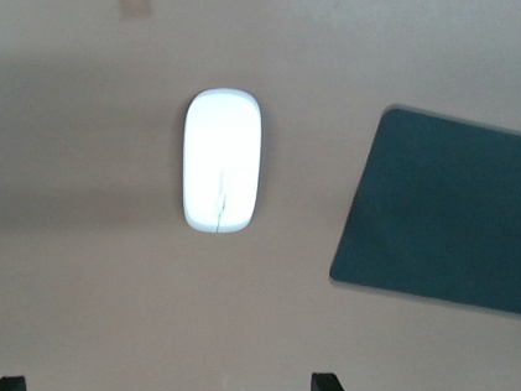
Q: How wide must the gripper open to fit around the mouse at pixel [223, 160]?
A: approx. 6.1 centimeters
